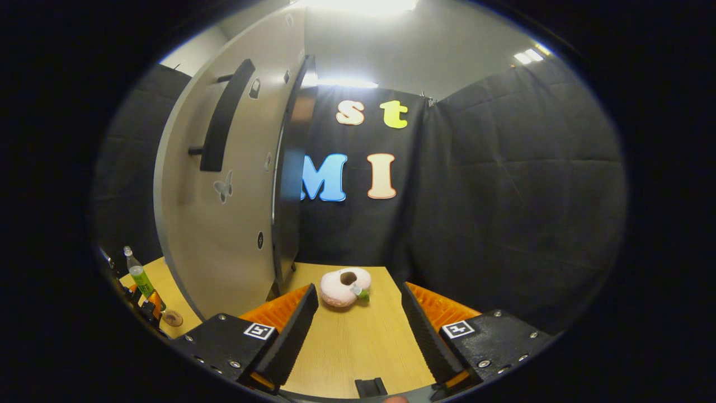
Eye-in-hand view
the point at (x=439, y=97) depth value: 1074 millimetres.
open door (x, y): (x=224, y=184)
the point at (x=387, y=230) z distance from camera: 973 millimetres.
